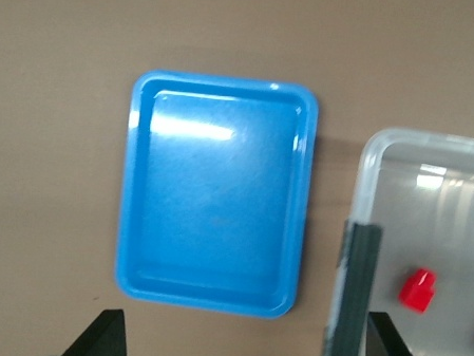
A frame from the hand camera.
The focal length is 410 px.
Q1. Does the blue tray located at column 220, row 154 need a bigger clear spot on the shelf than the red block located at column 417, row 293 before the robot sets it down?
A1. yes

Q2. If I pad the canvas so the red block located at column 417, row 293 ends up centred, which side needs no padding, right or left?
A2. left

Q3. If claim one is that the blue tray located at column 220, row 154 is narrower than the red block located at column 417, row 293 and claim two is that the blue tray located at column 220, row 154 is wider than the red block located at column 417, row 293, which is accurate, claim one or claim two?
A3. claim two

